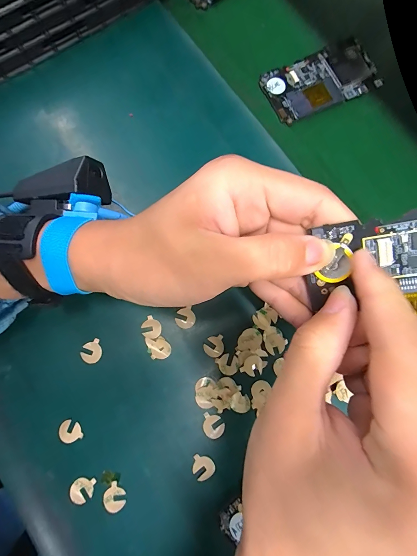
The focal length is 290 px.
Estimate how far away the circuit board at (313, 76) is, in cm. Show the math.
Edge pixels: (269, 103), (371, 60)
Physical span ≈ 11.9 cm
Span in the image = √((371 − 269)² + (103 − 60)²) = 111 px
Depth = focal length × physical span ÷ span in the image = 290 × 11.9 ÷ 111 = 31.1 cm
